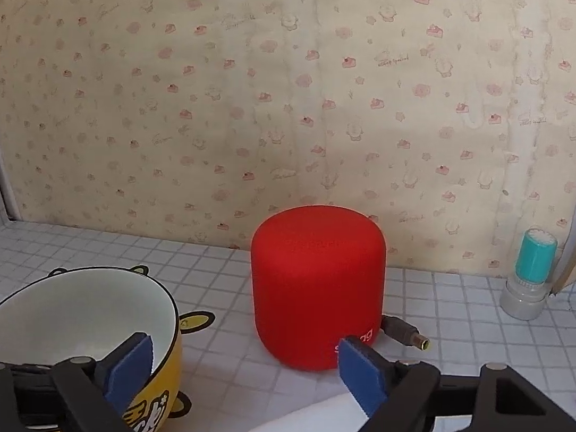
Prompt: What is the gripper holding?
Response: Nothing visible

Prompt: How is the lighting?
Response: Soft and fairly even

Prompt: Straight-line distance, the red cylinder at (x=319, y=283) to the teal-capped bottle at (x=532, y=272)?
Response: 6.8 inches

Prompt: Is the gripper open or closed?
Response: Open

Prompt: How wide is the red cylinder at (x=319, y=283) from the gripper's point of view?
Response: 2.9 inches

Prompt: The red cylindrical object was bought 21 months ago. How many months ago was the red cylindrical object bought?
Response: It was bought 21 months ago.

